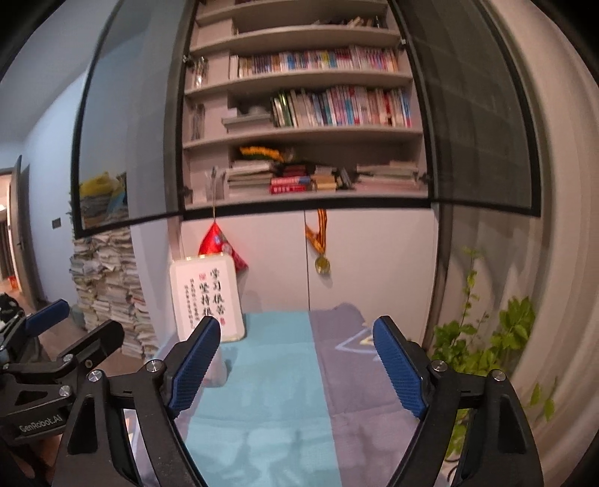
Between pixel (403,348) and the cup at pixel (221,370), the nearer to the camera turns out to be pixel (403,348).
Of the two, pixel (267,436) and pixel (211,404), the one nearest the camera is pixel (267,436).
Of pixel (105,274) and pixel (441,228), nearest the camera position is pixel (441,228).
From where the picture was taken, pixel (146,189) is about 777 millimetres away.
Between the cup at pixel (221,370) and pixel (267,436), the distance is 178 millimetres.
